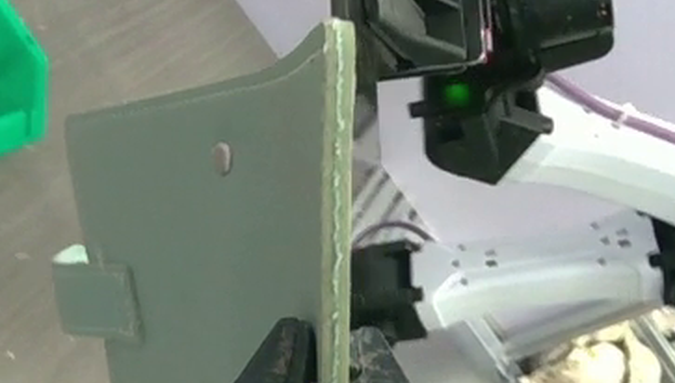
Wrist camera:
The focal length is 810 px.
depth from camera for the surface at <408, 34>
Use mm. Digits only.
323
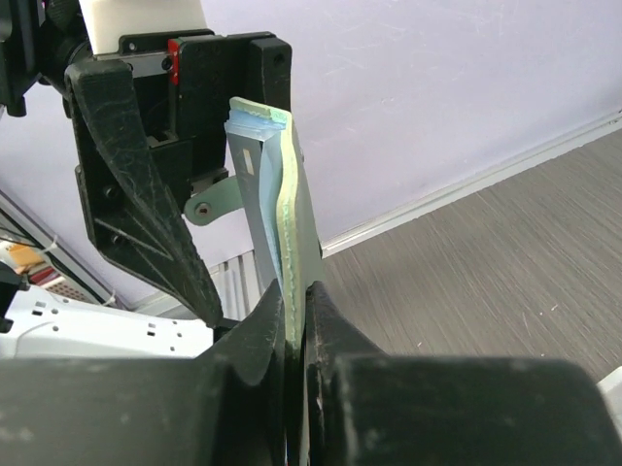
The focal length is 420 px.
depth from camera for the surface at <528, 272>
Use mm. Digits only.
554
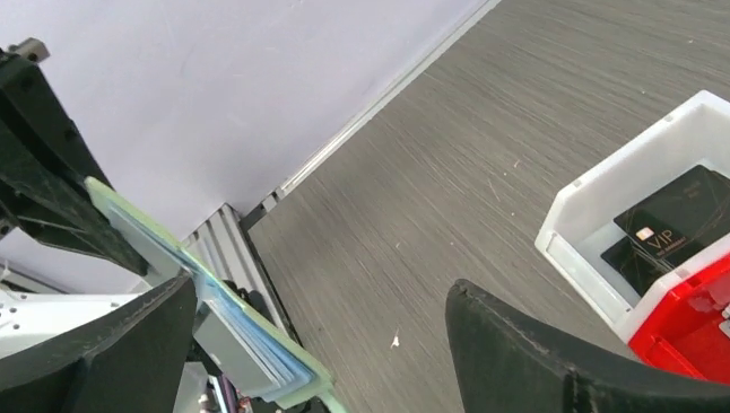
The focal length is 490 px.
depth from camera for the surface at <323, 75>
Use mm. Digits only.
783
